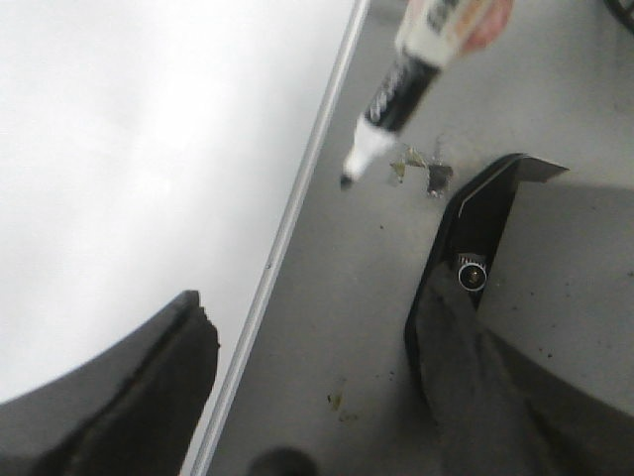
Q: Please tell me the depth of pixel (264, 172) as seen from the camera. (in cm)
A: 39.3
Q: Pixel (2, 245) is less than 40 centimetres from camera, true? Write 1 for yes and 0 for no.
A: 1
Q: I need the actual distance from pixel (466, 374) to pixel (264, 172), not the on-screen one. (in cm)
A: 31.6
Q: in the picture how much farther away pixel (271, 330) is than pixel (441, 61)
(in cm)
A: 95.9
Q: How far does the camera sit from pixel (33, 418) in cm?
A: 6.5
